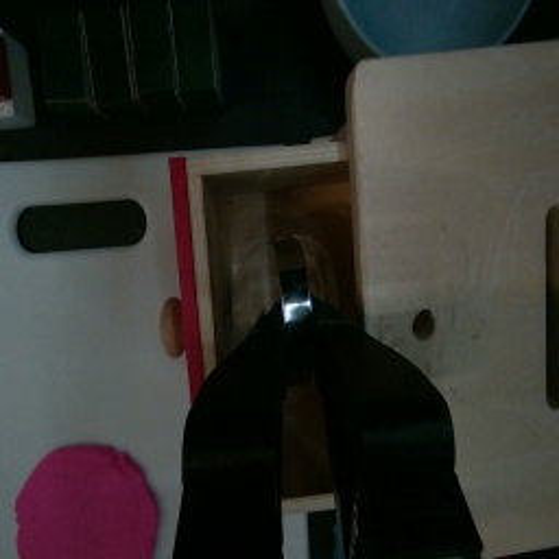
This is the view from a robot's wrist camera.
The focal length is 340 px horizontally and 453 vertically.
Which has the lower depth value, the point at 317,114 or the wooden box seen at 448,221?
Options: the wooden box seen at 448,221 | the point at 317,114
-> the wooden box seen at 448,221
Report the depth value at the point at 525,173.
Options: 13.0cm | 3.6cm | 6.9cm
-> 13.0cm
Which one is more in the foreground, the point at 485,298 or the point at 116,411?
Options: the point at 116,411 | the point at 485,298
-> the point at 485,298
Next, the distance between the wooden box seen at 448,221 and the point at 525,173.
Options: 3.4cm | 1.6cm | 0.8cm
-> 3.4cm
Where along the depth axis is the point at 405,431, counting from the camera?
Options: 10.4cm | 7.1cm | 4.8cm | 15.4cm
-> 7.1cm
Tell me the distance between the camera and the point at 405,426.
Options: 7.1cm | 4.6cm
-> 7.1cm
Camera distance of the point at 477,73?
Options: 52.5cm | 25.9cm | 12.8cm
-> 12.8cm
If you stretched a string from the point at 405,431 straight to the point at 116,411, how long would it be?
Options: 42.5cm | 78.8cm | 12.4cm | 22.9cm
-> 22.9cm
